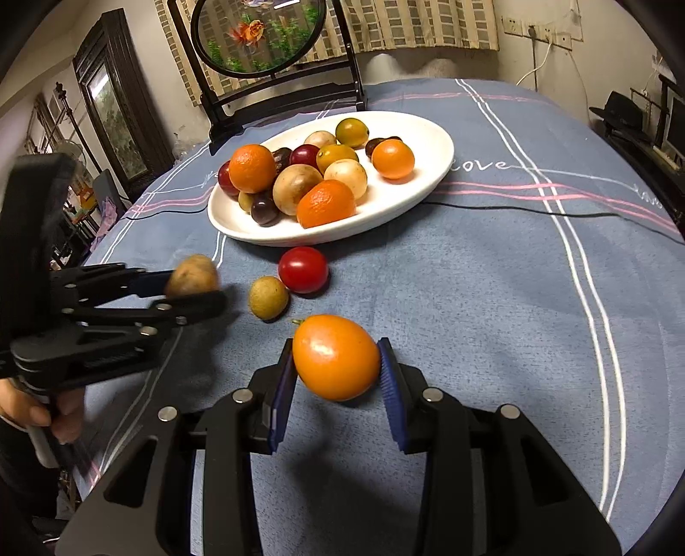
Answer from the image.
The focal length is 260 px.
Prompt: From this vantage point, how far off is the dark stand seen at (296, 101)?
(A) 0.21 m
(B) 0.46 m
(C) 0.05 m
(D) 0.10 m
Response: B

Prompt: Could you tell me how far apart the orange oval fruit seen at (336, 357) and the dark stand seen at (296, 101) really are?
(A) 0.56 m
(B) 0.34 m
Response: A

Prompt: checking depth order, the orange oval fruit seen at (336, 357) or the spot at (457, 174) nearer the camera?
(A) the spot at (457, 174)
(B) the orange oval fruit seen at (336, 357)
Response: B

Prompt: please estimate depth for the spot at (430, 73)
(A) 0.39 m
(B) 0.79 m
(C) 3.23 m
(D) 1.60 m
Response: B

Prompt: Roughly how far is the spot at (430, 73) from the spot at (536, 146) in the actual scene?
(A) 0.60 m
(B) 0.91 m
Response: B

Prompt: Check if the spot at (201, 364) is closer to camera than the spot at (469, 120).
(A) No
(B) Yes
Response: B

Prompt: Range to the spot at (536, 146)?
(A) 0.05 m
(B) 0.10 m
(C) 0.22 m
Response: C

